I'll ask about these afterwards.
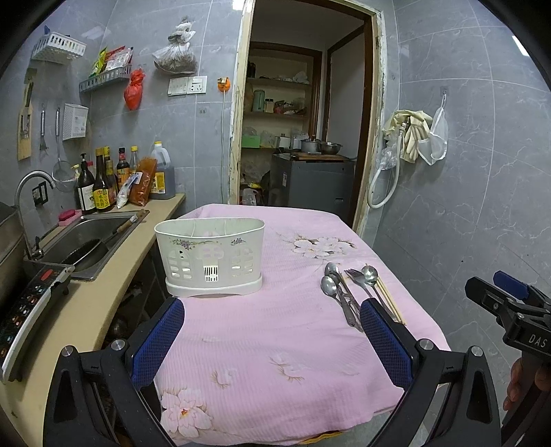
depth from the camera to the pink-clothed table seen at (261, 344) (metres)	0.271
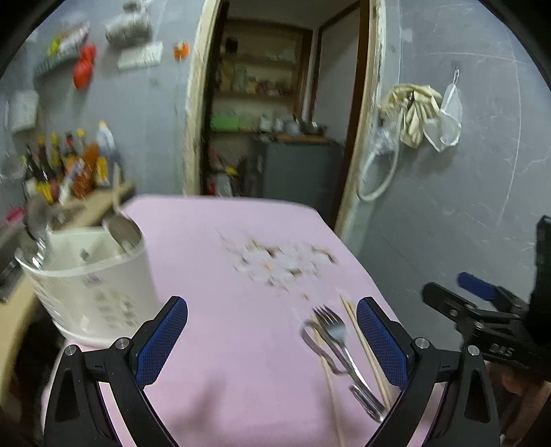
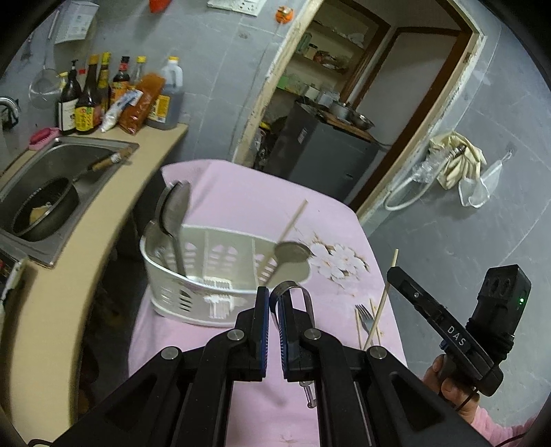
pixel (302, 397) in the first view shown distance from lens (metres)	0.186
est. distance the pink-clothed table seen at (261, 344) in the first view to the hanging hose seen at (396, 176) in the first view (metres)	1.001
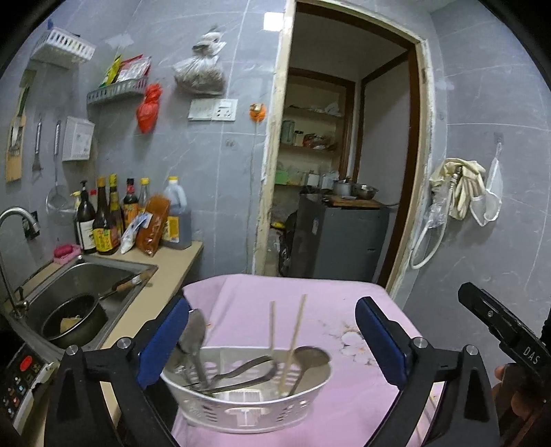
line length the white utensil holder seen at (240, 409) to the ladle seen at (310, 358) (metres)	0.097
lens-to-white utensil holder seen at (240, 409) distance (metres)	0.162
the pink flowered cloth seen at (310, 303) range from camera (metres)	0.506
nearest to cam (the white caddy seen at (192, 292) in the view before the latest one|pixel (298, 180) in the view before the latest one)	white caddy seen at (192, 292) in the view before the latest one
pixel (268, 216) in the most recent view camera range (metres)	0.807
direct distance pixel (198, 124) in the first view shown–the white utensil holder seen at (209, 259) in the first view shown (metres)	0.728
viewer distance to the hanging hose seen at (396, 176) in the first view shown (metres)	0.892
